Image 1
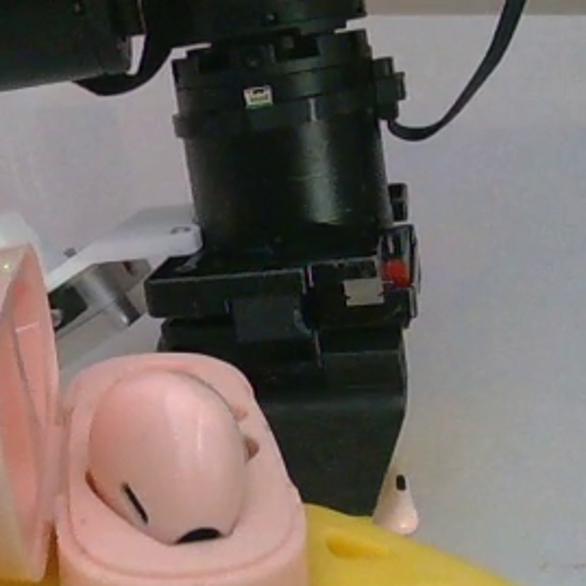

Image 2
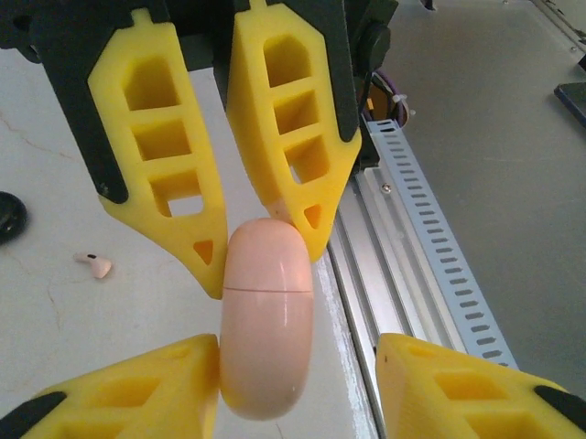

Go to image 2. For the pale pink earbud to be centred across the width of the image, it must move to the right.
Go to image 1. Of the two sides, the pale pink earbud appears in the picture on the left.
